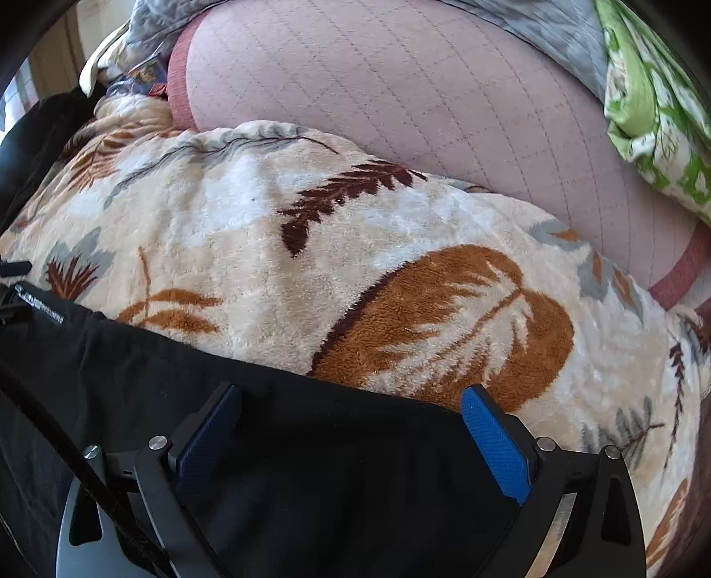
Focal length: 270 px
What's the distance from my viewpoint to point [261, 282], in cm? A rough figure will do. 14 cm
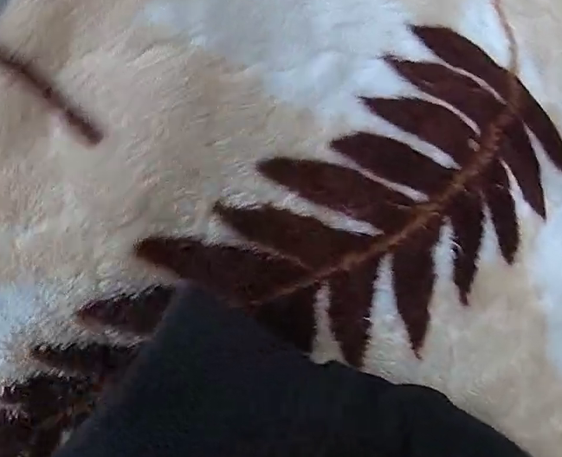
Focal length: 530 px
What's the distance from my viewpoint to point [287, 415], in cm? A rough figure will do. 10 cm
